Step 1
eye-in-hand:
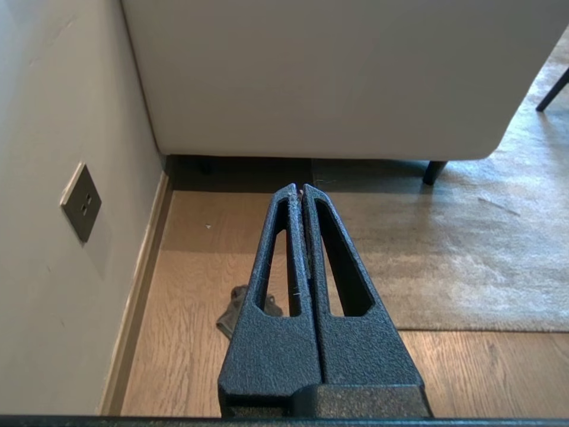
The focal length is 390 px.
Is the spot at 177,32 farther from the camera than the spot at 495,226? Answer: No.
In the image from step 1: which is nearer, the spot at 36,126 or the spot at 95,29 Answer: spot at 36,126
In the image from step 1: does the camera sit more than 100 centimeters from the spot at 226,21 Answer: No.
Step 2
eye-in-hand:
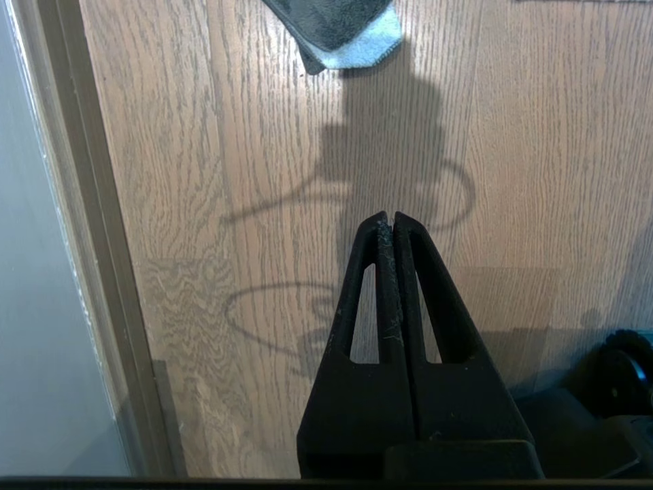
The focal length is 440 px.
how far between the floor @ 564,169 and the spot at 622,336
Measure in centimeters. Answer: 21.4
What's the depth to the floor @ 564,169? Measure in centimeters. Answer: 45.8
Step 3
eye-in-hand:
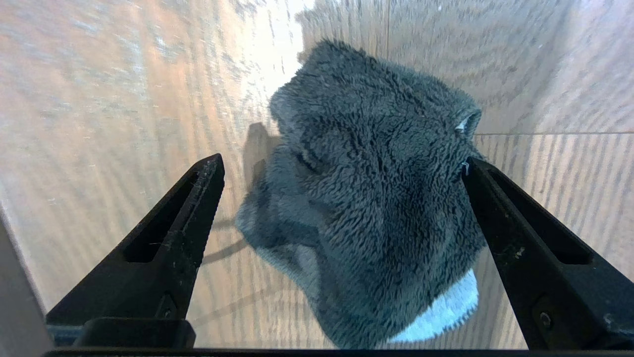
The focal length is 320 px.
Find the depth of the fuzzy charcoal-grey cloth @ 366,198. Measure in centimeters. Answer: 14.4
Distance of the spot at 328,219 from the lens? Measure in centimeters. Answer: 14.8
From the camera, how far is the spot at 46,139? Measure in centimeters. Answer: 18.5
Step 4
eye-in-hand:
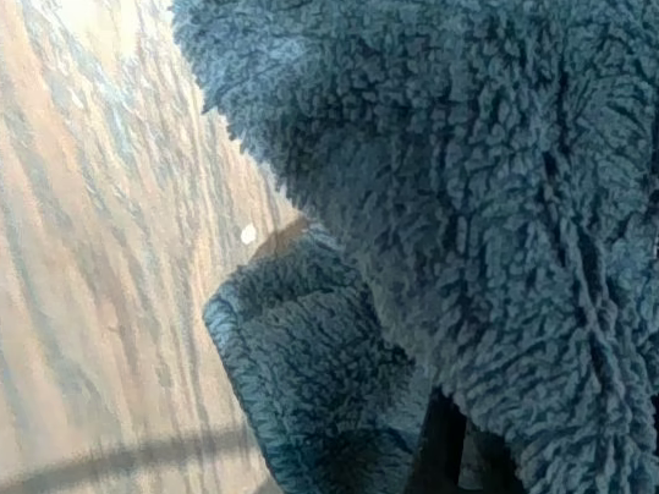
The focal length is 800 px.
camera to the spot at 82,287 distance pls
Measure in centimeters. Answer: 15.9
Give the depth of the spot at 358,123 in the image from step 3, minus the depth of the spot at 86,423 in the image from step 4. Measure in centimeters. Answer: -2.2
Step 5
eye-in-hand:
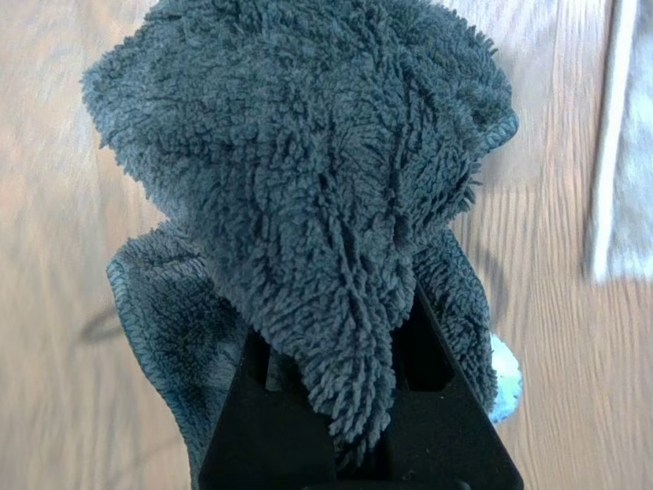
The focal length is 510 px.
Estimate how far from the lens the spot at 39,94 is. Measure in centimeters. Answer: 27.5
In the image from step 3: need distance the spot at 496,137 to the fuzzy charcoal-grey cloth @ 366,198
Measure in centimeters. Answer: 7.7
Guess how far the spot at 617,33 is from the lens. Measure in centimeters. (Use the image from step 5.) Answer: 27.2
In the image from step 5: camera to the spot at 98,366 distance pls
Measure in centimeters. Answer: 31.9
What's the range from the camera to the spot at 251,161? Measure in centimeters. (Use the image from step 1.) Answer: 117.6
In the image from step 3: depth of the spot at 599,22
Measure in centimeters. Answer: 13.8
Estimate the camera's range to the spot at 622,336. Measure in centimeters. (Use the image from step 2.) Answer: 49.9
